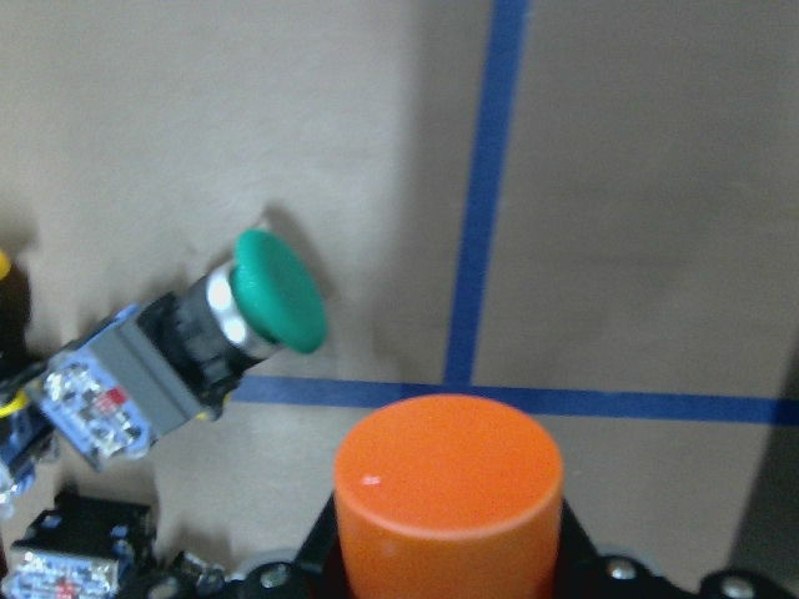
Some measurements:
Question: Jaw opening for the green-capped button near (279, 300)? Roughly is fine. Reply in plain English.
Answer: The green-capped button near (279, 300) has a width of 4 cm.

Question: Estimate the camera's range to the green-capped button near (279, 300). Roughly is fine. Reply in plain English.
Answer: From where the picture was taken, the green-capped button near (279, 300) is about 15 cm away.

